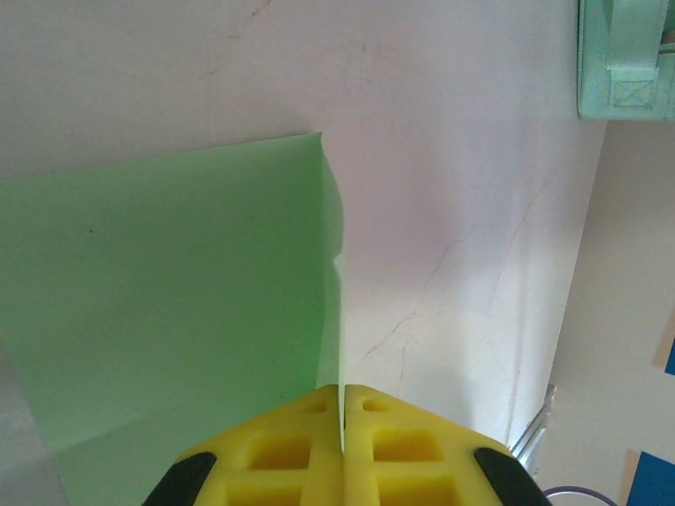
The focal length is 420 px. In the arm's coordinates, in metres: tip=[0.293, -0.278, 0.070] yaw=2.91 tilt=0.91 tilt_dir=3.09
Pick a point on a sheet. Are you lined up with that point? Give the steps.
Sheet: at (169, 306)
Where the gripper would land if lowered straight down: (210, 338)
Error right in the picture: about -0.012 m
Error up in the picture: about 0.015 m
Picture right, in the arm's axes = (cos(yaw), sin(yaw)) = (cos(2.91), sin(2.91)) = (-0.973, 0.230)
Picture up, in the arm's axes = (-sin(yaw), cos(yaw)) = (-0.230, -0.973)
Move = error right * picture right + error up * picture up = -0.012 * (-0.973, 0.230) + 0.015 * (-0.230, -0.973) = (0.008, -0.017) m
Target = tip + move = (0.293, -0.278) + (0.008, -0.017) = (0.301, -0.295) m
Distance to move = sqrt(0.008^2 + (-0.017)^2) = 0.019 m
Lined up (within 0.02 m)? 0.019 < 0.02, so yes
